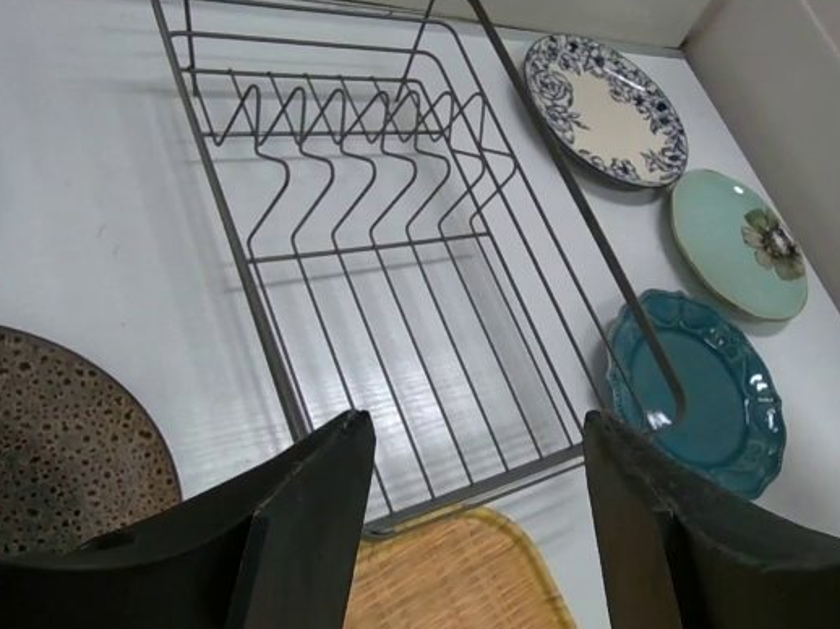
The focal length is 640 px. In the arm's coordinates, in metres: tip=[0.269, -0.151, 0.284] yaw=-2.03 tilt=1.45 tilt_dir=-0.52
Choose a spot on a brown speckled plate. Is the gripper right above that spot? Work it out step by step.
Brown speckled plate: pixel (77, 464)
Spot straight below the gripper: (285, 603)
Gap right in the image ≈ -0.122 m
Gap up in the image ≈ 0.062 m
Image right, in the arm's axes = (cos(yaw), sin(yaw)) = (cos(-2.03), sin(-2.03)) = (-0.443, -0.896)
Image up, in the arm's axes = (-sin(yaw), cos(yaw)) = (0.896, -0.443)
Move = gap right · image right + gap up · image up = -0.122 · (-0.443, -0.896) + 0.062 · (0.896, -0.443) = (0.110, 0.082) m
Target = tip + move = (0.269, -0.151) + (0.110, 0.082) = (0.379, -0.069) m
Distance to move = √(0.110² + 0.082²) = 0.137 m
Lined up (within 0.02 m)? 0.137 ≥ 0.02, so no
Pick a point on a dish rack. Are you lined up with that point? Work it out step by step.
Dish rack: pixel (419, 292)
Spot straight below the gripper: (285, 603)
Gap right in the image ≈ 0.063 m
Gap up in the image ≈ 0.235 m
Image right, in the arm's axes = (cos(yaw), sin(yaw)) = (cos(-2.03), sin(-2.03)) = (-0.443, -0.896)
Image up, in the arm's axes = (-sin(yaw), cos(yaw)) = (0.896, -0.443)
Move = gap right · image right + gap up · image up = 0.063 · (-0.443, -0.896) + 0.235 · (0.896, -0.443) = (0.183, -0.161) m
Target = tip + move = (0.269, -0.151) + (0.183, -0.161) = (0.452, -0.312) m
Distance to move = √(0.183² + (-0.161)²) = 0.244 m
Lined up (within 0.02 m)? 0.244 ≥ 0.02, so no
